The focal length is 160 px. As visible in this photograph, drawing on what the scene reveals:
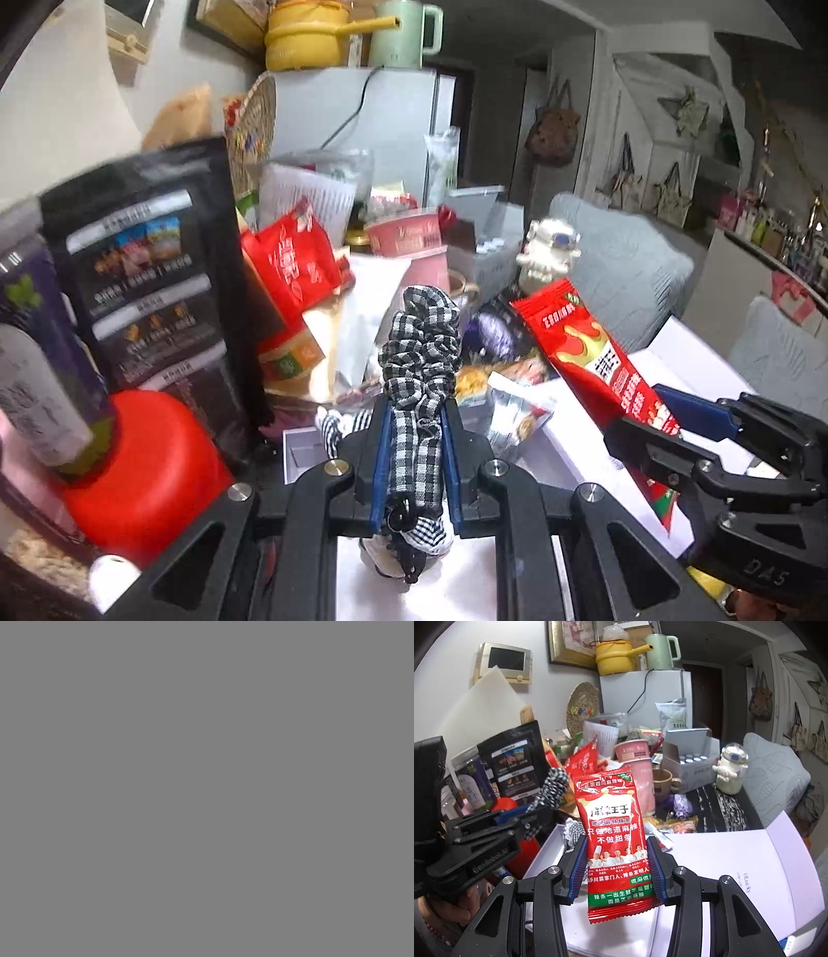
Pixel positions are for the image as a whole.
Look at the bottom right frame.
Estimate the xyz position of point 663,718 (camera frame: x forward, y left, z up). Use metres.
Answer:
(0.436, -0.142, 0.248)

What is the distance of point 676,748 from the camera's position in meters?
0.393

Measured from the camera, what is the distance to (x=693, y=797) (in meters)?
0.450

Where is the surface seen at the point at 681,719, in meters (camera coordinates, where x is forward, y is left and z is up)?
(0.489, -0.229, 0.279)

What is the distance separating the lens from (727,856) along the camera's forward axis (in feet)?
0.649

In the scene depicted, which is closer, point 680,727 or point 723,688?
point 680,727

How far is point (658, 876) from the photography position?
7.7cm

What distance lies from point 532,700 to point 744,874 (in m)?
0.759

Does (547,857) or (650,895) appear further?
(547,857)

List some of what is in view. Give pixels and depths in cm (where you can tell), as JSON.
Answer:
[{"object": "scrunchie", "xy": [552, 786], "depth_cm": 16.9}, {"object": "white box lid", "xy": [724, 853], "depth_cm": 20.3}, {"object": "grey cushion", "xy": [776, 781]}, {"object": "white figure jar", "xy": [730, 771], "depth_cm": 38.5}, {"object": "brown mug", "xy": [662, 778]}, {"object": "pink cup", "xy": [639, 763], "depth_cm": 34.1}]

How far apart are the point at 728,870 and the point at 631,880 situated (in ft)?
0.597

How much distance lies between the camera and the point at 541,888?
0.061 meters

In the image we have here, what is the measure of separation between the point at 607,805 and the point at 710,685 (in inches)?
150.00

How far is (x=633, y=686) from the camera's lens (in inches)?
27.68

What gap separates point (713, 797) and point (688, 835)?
262 mm

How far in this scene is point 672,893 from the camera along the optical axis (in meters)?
0.065

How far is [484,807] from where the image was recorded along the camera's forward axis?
0.206 metres

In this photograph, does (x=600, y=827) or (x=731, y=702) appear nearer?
(x=600, y=827)
